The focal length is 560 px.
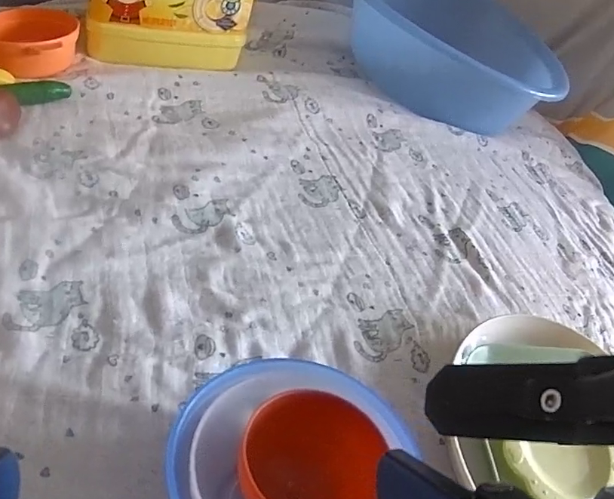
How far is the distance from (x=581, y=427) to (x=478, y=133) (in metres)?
0.509

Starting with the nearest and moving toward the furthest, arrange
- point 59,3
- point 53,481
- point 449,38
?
point 53,481 < point 59,3 < point 449,38

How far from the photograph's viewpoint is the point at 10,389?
226mm

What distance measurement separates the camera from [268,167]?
0.417 m

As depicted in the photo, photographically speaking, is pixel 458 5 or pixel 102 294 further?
pixel 458 5

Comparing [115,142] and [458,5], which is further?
[458,5]

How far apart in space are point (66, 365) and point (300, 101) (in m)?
0.337

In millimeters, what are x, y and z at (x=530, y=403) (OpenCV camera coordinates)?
(57, 36, 128)

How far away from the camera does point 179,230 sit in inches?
13.31

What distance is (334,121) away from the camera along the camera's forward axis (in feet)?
1.647

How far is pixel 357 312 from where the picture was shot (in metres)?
0.334

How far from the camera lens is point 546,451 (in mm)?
294

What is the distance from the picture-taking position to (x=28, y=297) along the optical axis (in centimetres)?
26.7

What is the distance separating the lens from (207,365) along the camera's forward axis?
0.272 m

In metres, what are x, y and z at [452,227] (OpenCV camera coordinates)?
(0.117, -0.019, 0.441)

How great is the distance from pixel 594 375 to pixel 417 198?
34.7cm

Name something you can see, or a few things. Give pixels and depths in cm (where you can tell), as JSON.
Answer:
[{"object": "blue bowl", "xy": [182, 475], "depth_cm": 18.4}, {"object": "blue basin", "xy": [454, 44]}, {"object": "orange bowl", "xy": [303, 460], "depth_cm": 22.7}]

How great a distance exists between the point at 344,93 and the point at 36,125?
28.9cm
